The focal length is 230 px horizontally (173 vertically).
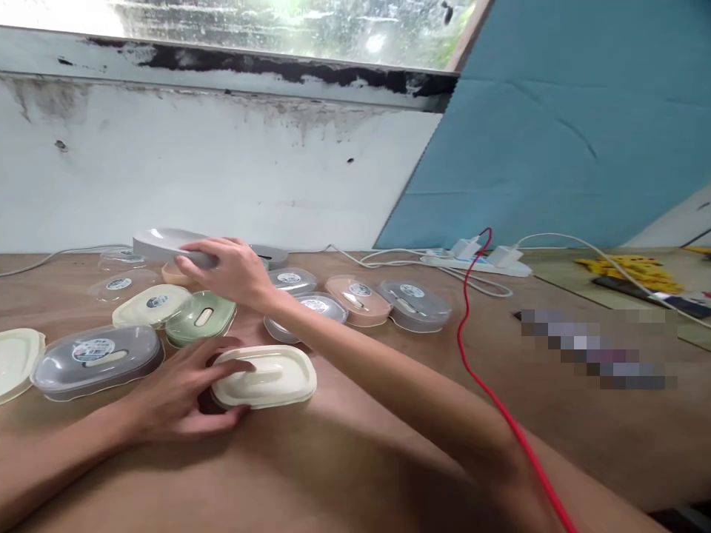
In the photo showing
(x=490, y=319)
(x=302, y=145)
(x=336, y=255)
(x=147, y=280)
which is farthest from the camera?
(x=336, y=255)

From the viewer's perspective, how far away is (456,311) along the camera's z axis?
0.546 meters

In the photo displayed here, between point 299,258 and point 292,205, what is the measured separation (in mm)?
179

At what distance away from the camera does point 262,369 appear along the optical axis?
290 mm

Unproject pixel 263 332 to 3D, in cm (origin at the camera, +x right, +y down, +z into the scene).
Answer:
(-14.1, 14.2, 35.6)

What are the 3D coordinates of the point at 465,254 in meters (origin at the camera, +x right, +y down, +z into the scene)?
(0.259, -0.042, 0.775)

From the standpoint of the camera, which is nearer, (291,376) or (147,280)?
(291,376)

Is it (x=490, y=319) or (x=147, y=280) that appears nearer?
(x=147, y=280)

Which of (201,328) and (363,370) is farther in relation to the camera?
(201,328)

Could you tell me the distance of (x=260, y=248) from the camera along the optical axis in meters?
0.561

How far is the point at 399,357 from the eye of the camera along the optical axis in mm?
251

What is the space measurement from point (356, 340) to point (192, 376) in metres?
0.178

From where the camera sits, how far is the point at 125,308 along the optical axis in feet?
0.911

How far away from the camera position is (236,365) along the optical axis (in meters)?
0.243

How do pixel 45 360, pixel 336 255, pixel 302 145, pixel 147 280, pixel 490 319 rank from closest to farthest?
pixel 45 360 < pixel 147 280 < pixel 302 145 < pixel 490 319 < pixel 336 255

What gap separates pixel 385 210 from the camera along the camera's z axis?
687mm

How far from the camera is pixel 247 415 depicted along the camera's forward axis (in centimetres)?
23.5

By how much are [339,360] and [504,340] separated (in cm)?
40.1

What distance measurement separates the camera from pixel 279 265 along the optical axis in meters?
0.563

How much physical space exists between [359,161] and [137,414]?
0.663 m

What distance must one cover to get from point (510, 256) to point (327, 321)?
0.662m

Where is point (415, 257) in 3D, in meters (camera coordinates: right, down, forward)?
(0.155, -0.033, 0.798)

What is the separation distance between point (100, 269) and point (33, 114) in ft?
1.226
